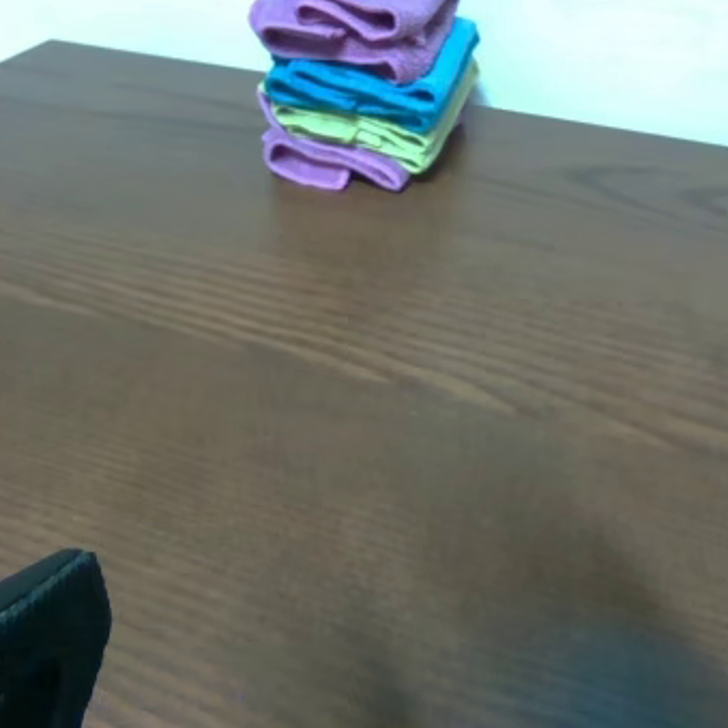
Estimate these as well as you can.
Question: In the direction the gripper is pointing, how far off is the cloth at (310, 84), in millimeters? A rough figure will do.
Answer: 405

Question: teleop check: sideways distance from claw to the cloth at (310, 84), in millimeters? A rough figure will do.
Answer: left by 73

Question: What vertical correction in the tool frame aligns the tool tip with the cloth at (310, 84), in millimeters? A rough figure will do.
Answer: up by 23

